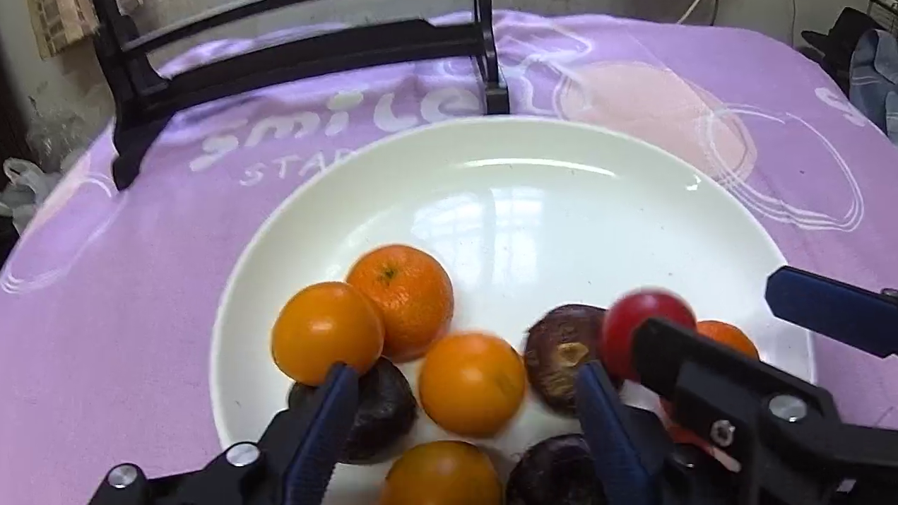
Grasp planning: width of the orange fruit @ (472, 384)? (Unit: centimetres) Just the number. 3.4
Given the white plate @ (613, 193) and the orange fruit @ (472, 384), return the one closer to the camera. orange fruit
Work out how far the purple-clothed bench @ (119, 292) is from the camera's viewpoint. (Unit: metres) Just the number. 0.210
